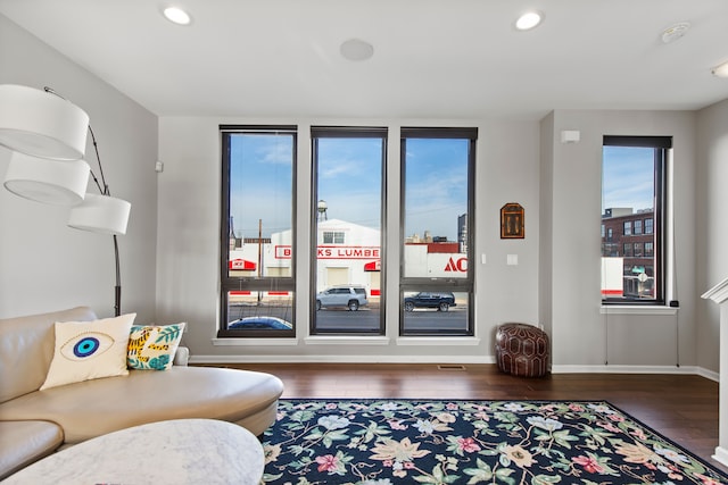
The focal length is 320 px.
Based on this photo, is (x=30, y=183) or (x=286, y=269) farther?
(x=286, y=269)

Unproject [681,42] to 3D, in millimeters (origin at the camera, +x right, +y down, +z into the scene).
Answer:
(2165, -1363, 2209)

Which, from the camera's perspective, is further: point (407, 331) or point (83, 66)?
point (407, 331)

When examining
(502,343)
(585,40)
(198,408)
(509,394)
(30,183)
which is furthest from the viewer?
(502,343)

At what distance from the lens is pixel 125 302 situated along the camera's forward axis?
3037 millimetres

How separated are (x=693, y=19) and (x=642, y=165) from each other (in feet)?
5.90

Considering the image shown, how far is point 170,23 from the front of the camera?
80.7 inches

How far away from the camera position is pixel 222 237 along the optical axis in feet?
11.8

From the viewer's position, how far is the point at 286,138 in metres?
3.62

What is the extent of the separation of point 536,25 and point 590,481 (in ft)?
8.69

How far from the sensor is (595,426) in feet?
7.36

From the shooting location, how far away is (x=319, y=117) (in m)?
3.49

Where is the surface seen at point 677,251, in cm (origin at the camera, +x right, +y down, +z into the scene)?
(318, 9, 330)

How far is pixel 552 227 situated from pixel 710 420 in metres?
1.83

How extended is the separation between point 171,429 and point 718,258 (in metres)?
4.57

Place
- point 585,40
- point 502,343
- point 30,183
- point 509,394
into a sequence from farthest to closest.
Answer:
point 502,343, point 509,394, point 585,40, point 30,183

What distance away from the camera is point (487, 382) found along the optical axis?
3.02 meters

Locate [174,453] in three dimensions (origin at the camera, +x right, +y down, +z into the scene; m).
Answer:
(-0.73, 0.82, 1.25)

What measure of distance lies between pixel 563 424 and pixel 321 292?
8.06 feet

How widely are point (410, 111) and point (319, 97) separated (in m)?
0.95

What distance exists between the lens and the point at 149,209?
3357mm

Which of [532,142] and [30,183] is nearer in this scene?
[30,183]

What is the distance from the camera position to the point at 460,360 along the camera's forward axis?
11.6 ft
